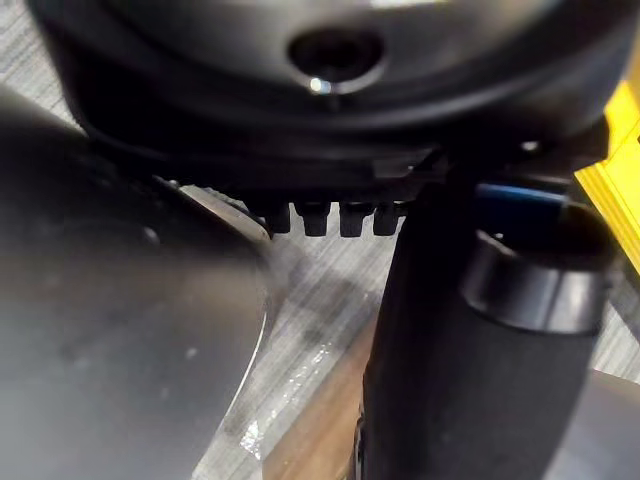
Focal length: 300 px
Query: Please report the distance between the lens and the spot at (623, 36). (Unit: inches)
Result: About 1.4 in.
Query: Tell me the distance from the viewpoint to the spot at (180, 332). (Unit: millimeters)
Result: It's roughly 78 mm from the lens.
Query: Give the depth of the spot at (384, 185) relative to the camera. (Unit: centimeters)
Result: It's about 6.8 cm away.
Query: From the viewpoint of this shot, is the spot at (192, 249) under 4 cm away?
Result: no
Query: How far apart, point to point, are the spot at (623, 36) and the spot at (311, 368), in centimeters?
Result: I get 68.8 cm.
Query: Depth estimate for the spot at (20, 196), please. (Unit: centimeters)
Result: Approximately 5.0 cm.
